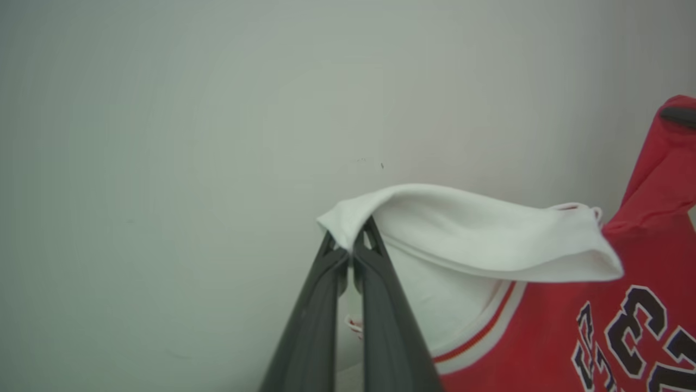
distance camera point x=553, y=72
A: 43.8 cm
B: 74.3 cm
A
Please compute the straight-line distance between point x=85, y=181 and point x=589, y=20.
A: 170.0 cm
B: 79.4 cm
B
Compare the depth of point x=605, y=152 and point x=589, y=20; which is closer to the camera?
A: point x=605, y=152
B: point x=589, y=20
B
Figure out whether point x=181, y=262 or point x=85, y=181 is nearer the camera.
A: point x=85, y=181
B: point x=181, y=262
A
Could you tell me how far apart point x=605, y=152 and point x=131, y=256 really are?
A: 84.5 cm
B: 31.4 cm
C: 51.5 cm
A
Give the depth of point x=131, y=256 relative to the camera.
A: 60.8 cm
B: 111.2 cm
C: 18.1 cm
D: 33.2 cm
D
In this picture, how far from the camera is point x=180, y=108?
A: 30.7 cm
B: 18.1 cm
A
